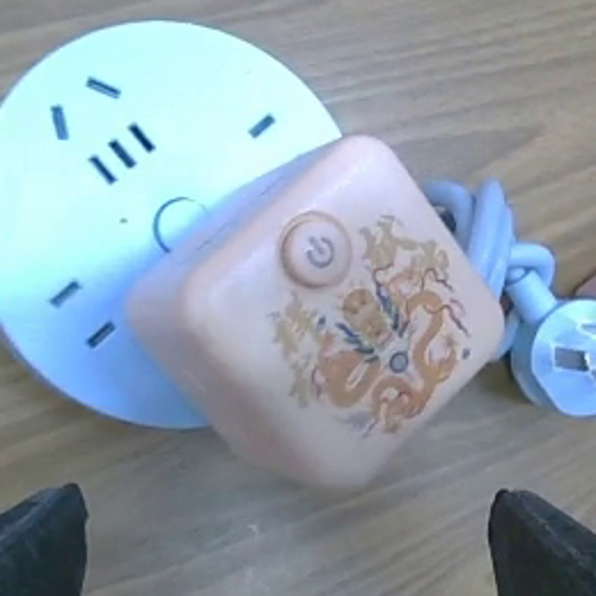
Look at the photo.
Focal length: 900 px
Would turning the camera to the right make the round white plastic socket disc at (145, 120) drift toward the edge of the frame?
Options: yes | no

yes

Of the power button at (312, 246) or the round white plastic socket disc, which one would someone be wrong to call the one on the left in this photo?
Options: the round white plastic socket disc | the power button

the power button

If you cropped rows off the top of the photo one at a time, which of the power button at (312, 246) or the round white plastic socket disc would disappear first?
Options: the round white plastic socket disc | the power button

the round white plastic socket disc

